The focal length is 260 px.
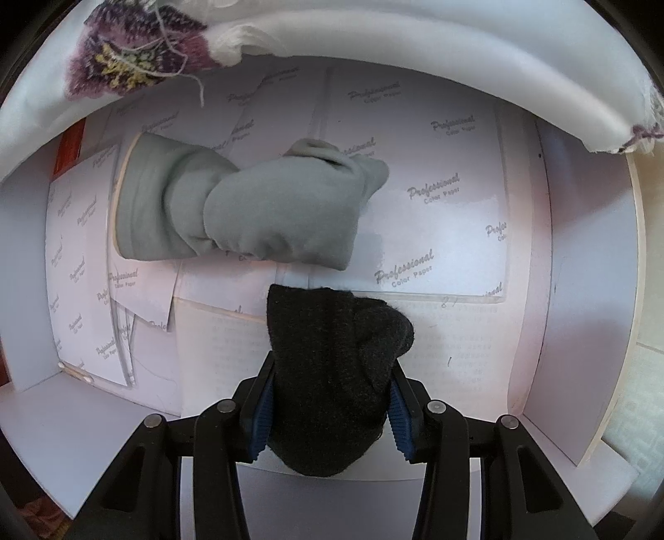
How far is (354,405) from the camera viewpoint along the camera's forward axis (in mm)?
93

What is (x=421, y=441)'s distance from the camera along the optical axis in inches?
2.49

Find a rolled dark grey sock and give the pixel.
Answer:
[332, 365]
